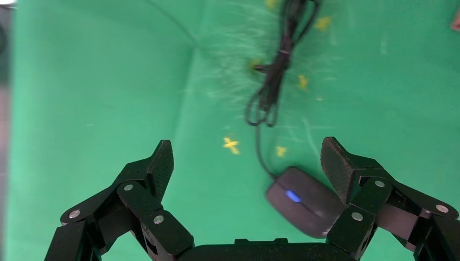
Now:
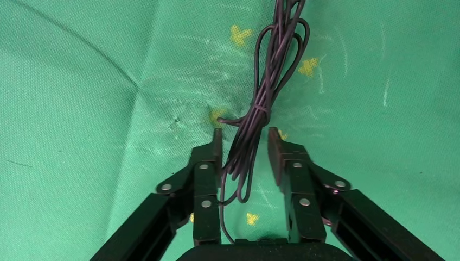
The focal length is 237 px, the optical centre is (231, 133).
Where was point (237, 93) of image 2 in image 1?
[269, 45]
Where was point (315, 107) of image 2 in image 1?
[329, 56]
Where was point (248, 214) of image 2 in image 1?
[278, 147]
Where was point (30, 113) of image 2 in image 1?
[117, 66]
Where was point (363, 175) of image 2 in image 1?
[369, 113]
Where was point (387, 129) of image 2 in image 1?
[386, 73]
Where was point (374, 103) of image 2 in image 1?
[374, 51]
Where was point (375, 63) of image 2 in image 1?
[374, 19]
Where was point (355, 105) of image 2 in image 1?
[359, 53]
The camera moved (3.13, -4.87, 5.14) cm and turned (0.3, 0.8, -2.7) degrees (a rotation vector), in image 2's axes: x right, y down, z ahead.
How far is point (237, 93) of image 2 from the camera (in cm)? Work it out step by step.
Match in image 1: (269, 45)
Lens distortion: small
With the camera's turn undone = (269, 45) rotated by (-0.3, -0.8, 2.7) degrees = (270, 48)
Shift in y = 48 − 93 = -45 px
Pixels from centre = 48 − 133 = -85 px
Depth = (focal length × move down − pixels from centre × move ahead) / shift = (237 × (-4.87) − (-85) × 5.14) / (-45) = (-1154.19 − (-436.9)) / (-45) = -717.29 / (-45) = 15.9 cm
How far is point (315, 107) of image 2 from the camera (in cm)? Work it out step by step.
Match in image 1: (329, 56)
Lens distortion: small
With the camera's turn undone = (329, 56) rotated by (-0.3, -0.8, 2.7) degrees = (328, 62)
Shift in y = 62 − 107 = -45 px
Pixels from centre = 62 − 133 = -71 px
Depth = (focal length × move down − pixels from centre × move ahead) / shift = (237 × (-4.87) − (-71) × 5.14) / (-45) = (-1154.19 − (-364.94)) / (-45) = -789.25 / (-45) = 17.5 cm
